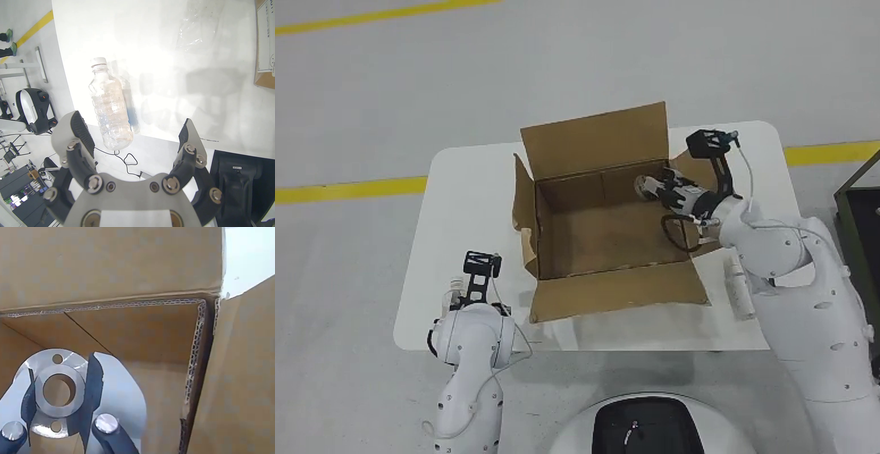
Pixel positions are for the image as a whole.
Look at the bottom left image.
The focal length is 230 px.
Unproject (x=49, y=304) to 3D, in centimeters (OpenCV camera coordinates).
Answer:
(-10.2, -4.4, 26.0)

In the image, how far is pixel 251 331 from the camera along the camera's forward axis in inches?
5.92

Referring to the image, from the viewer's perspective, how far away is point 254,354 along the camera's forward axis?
0.469ft

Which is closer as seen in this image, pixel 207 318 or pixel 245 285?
pixel 207 318

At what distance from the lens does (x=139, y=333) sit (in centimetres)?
26.9

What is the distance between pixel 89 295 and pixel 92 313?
0.066 feet

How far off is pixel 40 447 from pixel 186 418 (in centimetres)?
30.8

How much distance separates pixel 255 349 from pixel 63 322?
8.05 inches

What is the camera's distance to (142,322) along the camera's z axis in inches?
9.55

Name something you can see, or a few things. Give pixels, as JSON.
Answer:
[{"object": "flange", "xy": [52, 359]}]

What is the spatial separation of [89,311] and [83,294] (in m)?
0.02

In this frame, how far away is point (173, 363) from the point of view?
338 mm

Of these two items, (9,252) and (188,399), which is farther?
(9,252)

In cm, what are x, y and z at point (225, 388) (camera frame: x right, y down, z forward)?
(4.9, 2.8, 15.0)

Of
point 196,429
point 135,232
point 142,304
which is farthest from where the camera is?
point 142,304

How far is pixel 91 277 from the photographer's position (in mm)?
220

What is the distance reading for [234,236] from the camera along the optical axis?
400 mm

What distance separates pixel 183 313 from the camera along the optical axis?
21.3cm
